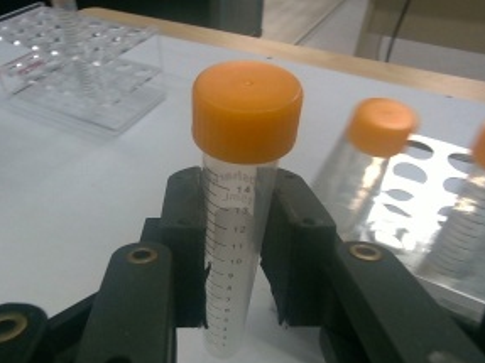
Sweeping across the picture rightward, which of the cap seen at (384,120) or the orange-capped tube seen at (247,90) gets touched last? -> the cap
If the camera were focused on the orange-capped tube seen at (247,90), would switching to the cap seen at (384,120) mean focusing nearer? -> no
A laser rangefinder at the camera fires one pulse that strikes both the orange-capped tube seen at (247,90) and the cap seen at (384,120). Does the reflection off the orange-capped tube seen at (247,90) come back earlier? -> yes
